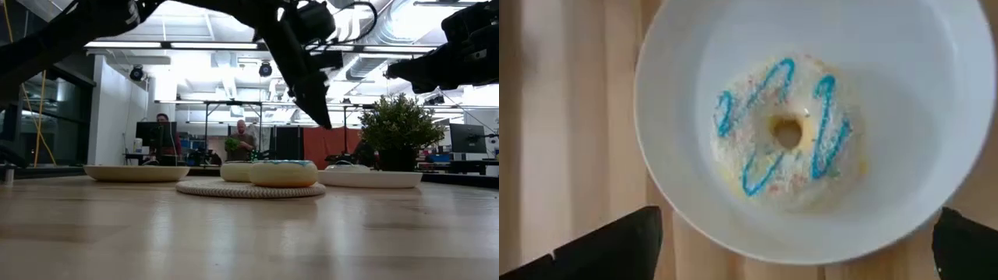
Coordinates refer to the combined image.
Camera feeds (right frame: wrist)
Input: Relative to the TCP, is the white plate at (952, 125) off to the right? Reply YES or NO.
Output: YES.
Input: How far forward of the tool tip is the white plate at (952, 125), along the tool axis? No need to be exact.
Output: About 8 cm.
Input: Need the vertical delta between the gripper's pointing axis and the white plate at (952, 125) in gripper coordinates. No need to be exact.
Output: You need 1 cm up.
